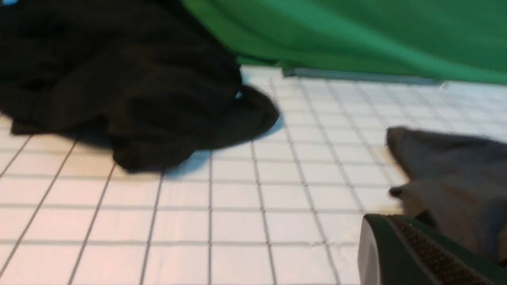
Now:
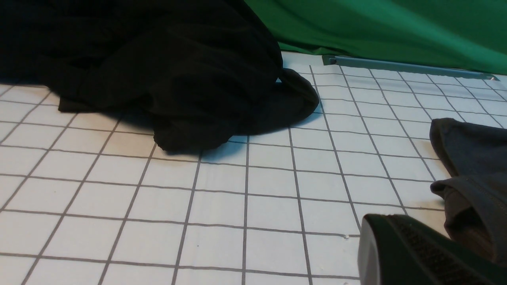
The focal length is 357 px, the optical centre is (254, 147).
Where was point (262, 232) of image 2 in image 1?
[227, 248]
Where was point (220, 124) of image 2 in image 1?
[181, 140]
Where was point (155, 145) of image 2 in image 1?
[114, 165]
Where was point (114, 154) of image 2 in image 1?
[72, 176]
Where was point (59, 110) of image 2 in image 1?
[12, 133]
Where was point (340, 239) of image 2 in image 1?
[305, 248]
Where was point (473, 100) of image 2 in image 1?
[428, 105]
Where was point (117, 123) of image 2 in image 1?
[74, 144]
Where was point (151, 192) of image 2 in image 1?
[111, 213]
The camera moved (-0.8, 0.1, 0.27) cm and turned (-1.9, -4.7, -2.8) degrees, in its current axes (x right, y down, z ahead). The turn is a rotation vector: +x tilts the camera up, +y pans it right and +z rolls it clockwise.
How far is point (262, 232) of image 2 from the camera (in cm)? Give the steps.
In image 1: (227, 248)
Lens distortion: small
Without the rotation = (227, 248) rotated by (1.9, 4.7, 2.8) degrees = (252, 234)
Shift in x = 252 - 262 = -10 px
Pixels from centre = 252 - 254 = -2 px
Depth = (focal length * move right - pixels from centre * move ahead) / shift = (357 * (-0.8) - (-2) * 0.27) / (-10) = (-285.6 - (-0.54)) / (-10) = -285.06 / (-10) = 28.5 cm
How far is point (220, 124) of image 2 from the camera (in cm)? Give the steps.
In image 1: (181, 140)
Lens distortion: small
Without the rotation = (181, 140) rotated by (1.9, 4.7, 2.8) degrees = (212, 126)
Shift in x = 212 - 220 = -8 px, too small to triangulate
Depth ~ 35.6 cm
